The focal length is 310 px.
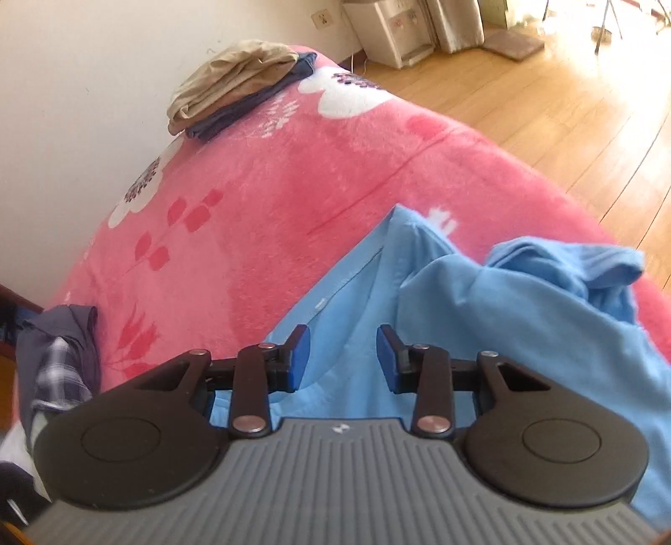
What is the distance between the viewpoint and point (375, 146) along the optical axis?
11.74 inches

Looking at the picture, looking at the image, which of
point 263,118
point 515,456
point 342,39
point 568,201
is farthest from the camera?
point 342,39

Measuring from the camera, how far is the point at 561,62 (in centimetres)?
90.4

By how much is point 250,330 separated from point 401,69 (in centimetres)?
140.2

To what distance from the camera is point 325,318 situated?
230 mm

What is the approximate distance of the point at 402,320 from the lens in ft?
0.640

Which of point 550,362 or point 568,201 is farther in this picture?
point 568,201

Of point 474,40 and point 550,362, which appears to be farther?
point 474,40

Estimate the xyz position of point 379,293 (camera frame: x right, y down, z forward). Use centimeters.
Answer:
(2.7, 2.0, 21.8)

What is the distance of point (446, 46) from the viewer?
3.591 ft

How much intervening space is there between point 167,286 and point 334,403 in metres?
0.272

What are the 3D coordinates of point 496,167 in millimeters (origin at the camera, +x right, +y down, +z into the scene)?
(133, -83, 236)

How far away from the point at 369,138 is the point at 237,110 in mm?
271

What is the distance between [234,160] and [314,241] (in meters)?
0.219

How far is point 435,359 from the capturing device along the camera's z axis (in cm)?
8.5

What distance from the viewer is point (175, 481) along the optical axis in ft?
0.125

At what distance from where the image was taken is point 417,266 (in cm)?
21.1

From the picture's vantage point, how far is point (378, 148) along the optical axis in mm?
295

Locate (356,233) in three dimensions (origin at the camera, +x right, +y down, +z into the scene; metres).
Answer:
(0.013, -0.026, 0.261)

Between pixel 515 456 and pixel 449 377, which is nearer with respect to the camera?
pixel 515 456

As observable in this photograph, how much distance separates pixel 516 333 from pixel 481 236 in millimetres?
89

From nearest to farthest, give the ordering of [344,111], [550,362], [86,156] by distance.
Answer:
1. [550,362]
2. [344,111]
3. [86,156]

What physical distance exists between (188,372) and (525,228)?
0.748ft
